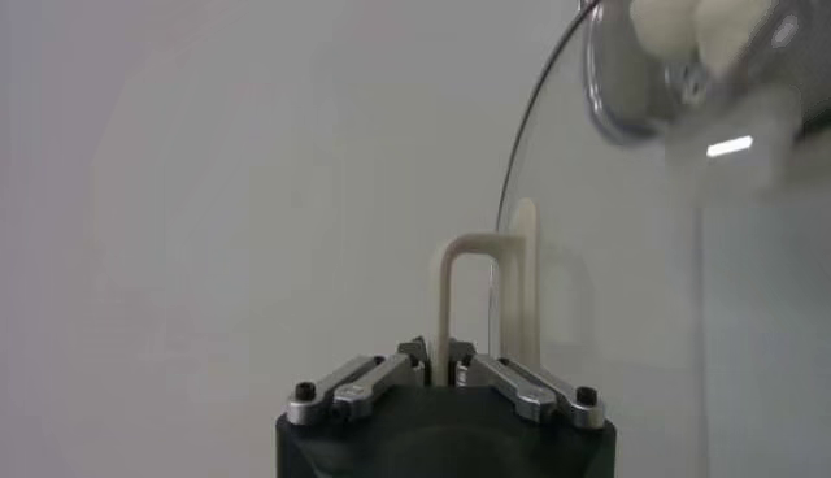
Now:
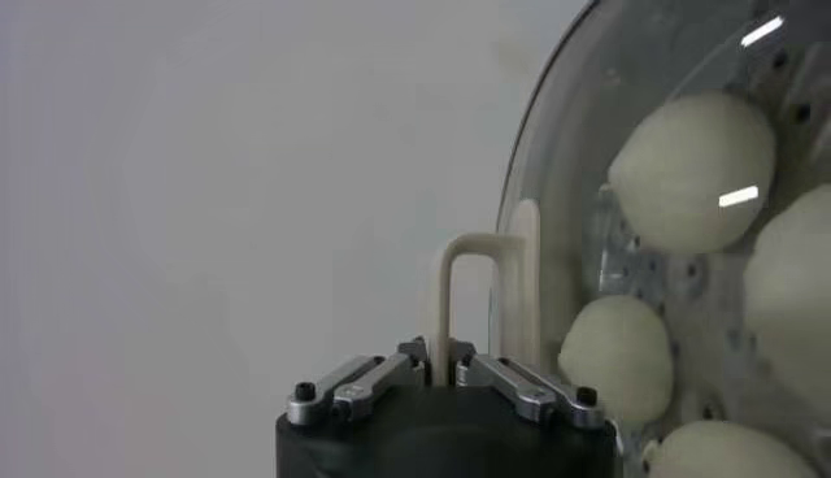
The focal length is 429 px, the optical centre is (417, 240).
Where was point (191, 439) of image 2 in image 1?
[306, 181]
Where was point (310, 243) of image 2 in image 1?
[398, 24]
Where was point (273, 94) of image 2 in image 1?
out of view
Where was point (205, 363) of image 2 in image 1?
[313, 123]
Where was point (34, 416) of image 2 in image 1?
[185, 164]
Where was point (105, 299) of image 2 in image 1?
[229, 75]
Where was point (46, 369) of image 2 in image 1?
[189, 130]
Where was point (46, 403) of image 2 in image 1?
[193, 155]
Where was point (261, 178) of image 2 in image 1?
out of view
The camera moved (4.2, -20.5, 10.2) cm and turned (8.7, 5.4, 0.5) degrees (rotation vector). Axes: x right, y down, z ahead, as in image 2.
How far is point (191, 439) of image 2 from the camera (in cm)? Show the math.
Match in image 1: (306, 181)
Lens distortion: small
With the camera's turn undone = (306, 181) rotated by (-8.7, -5.4, -0.5) degrees = (263, 247)
Shift in y = 247 - 439 = -192 px
Pixels from centre = 247 - 240 = 7 px
Depth = (focal length * move down - pixels from centre * move ahead) / shift = (429 * (-20.5) - 7 * 10.2) / (-192) = (-8794.5 - 71.4) / (-192) = -8865.9 / (-192) = 46.2 cm
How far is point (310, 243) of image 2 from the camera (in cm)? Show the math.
Match in image 1: (398, 24)
Lens distortion: small
With the camera's turn undone = (398, 24) rotated by (-8.7, -5.4, -0.5) degrees = (358, 99)
Shift in y = 99 - 243 = -144 px
Pixels from centre = 99 - 240 = -141 px
Depth = (focal length * move down - pixels from centre * move ahead) / shift = (429 * (-20.5) - (-141) * 10.2) / (-144) = (-8794.5 - (-1438.2)) / (-144) = -7356.3 / (-144) = 51.1 cm
